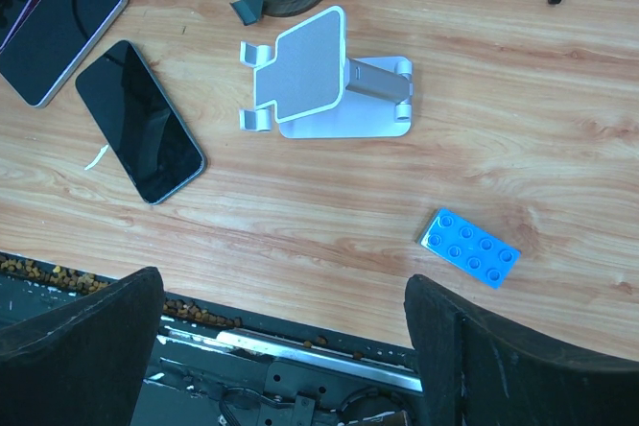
Operator: I'm curious how wide the blue brick is. Report lengths in metres.
Robot: 0.032 metres
Operator: Which of these is closer to the viewer: the blue brick or the phone stand?
Robot: the phone stand
